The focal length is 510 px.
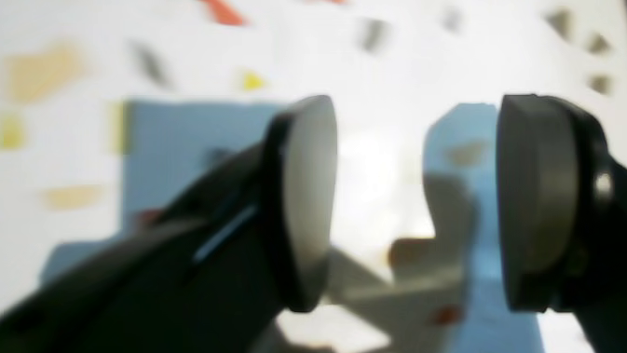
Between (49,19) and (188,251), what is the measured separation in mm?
84

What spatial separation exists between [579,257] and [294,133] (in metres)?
0.05

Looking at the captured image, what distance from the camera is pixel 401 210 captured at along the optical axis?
12.0cm

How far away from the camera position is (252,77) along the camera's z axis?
127 millimetres

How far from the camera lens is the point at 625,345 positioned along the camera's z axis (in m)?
0.07

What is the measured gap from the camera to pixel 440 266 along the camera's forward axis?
0.385 ft

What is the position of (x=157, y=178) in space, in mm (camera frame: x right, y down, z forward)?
(-34, 0, 126)

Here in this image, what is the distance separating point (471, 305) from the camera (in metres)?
0.12

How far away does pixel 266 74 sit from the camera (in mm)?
126

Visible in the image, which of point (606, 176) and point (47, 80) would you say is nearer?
point (606, 176)

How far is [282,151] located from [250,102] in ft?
0.14

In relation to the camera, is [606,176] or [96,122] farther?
[96,122]

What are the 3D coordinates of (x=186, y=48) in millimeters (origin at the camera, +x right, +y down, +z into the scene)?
(-29, -30, 129)

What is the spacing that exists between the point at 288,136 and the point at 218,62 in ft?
0.15

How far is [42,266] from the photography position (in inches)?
4.96

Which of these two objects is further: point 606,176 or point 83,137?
point 83,137

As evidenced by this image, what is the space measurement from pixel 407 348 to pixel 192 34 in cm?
9.0

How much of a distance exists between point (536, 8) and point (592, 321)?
0.268ft

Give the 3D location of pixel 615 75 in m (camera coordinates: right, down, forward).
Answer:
(0.078, -0.026, 0.118)

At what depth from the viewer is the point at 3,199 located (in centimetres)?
12.8

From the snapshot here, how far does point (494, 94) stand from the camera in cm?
12.1
